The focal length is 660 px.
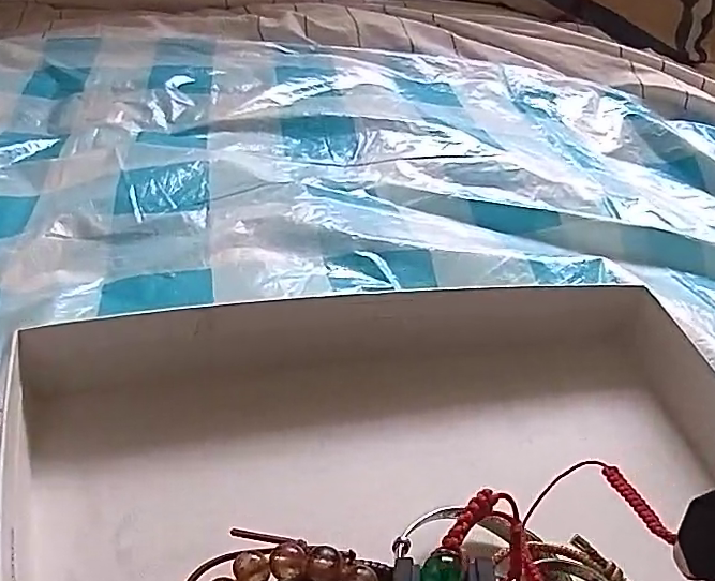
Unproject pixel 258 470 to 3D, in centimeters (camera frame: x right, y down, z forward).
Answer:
(-3.7, 6.5, 23.4)

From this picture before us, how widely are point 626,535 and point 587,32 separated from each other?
2.568 ft

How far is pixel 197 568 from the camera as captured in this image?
18.6cm

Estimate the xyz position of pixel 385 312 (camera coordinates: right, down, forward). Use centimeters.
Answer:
(1.2, 0.9, 27.5)

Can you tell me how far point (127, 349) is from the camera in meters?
0.24

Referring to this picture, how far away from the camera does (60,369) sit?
0.24 m

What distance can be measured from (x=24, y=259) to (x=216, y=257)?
107 mm

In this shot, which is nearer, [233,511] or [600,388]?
[233,511]

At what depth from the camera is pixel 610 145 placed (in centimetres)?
59.4

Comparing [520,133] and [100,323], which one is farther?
[520,133]

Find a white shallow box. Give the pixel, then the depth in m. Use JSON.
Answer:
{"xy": [329, 399], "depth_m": 0.266}

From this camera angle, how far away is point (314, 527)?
219 millimetres

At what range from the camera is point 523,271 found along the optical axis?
0.36 metres

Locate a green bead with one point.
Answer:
(437, 571)

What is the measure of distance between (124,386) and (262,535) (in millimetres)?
87

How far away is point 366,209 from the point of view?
1.272 feet

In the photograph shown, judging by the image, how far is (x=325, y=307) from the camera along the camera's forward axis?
26.5cm

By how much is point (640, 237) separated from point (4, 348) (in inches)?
15.15

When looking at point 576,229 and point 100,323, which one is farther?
point 576,229
